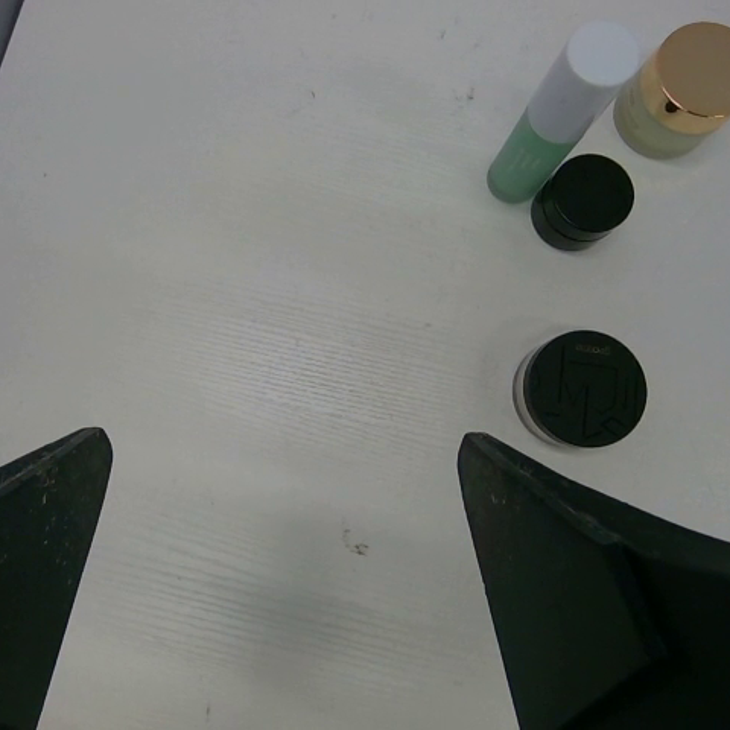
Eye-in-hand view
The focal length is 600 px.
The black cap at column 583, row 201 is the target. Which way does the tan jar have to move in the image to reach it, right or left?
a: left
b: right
a: left
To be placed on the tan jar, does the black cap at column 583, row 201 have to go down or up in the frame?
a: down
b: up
b: up
